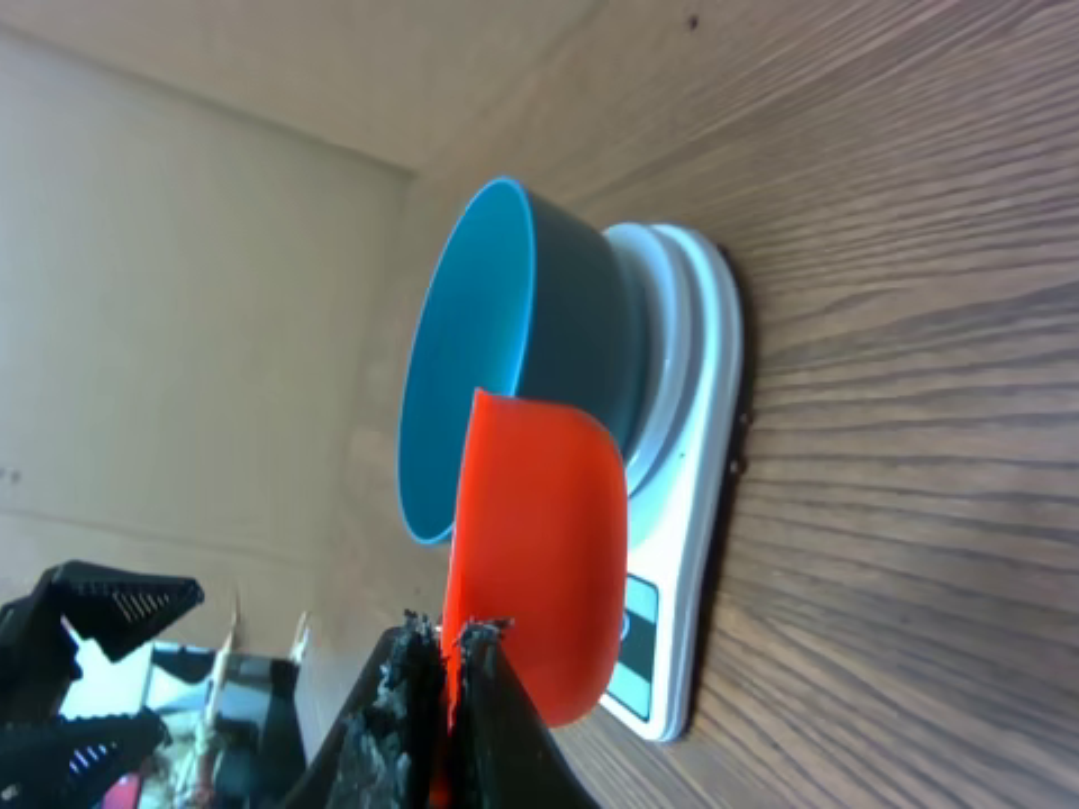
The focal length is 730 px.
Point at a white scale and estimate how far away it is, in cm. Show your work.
Pixel: (677, 452)
Opposite edges: (670, 738), (675, 228)
Span in pixels = √((675 - 670)² + (738 - 228)²) = 510 px
Physical span ≈ 21.5 cm
Distance from the camera = focal length × physical span / span in pixels = 730 × 21.5 / 510 = 30.8 cm
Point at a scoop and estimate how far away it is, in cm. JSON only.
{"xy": [538, 551], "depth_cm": 11.6}
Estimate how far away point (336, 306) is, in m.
1.110
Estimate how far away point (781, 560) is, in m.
0.261
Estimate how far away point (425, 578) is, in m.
0.626
